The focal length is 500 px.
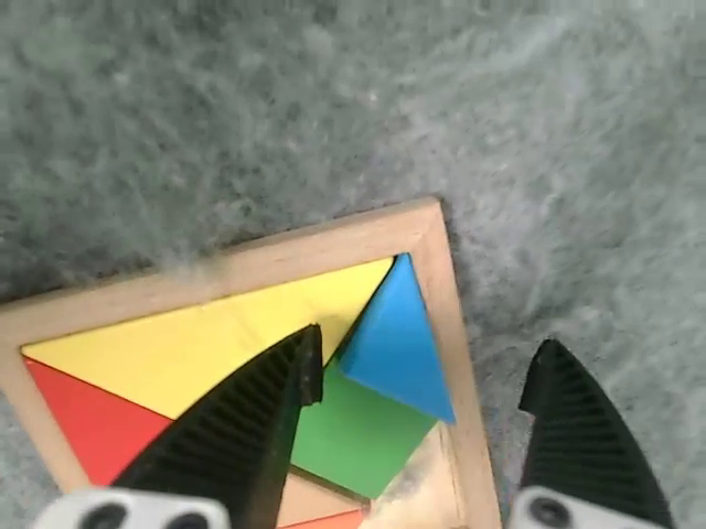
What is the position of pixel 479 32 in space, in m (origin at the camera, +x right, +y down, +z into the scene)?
(0.026, -0.053, 0.114)

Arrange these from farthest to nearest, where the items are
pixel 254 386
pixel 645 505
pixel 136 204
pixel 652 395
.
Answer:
pixel 652 395
pixel 136 204
pixel 254 386
pixel 645 505

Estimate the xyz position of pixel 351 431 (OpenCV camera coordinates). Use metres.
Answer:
(-0.003, 0.046, 0.138)

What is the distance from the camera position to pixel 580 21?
11.5 centimetres

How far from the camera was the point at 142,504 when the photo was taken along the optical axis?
72 mm

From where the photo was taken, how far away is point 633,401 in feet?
0.504

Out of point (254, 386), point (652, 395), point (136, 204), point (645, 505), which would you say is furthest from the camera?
point (652, 395)

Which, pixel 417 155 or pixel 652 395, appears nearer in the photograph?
pixel 417 155

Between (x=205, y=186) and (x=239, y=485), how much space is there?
0.235 ft

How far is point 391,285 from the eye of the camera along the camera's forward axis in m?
0.126

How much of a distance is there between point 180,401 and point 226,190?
59 millimetres

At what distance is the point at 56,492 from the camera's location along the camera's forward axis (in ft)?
0.502

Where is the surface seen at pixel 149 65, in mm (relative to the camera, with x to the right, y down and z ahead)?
(-48, -45, 113)

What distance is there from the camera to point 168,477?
0.262 ft

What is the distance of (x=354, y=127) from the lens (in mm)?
120

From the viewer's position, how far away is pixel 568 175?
0.127 meters

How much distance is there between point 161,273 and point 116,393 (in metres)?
0.037

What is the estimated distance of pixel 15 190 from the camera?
0.121m

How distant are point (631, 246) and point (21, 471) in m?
0.189

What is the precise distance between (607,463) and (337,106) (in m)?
0.093

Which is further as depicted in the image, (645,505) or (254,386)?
(254,386)

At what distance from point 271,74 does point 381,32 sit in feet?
0.088
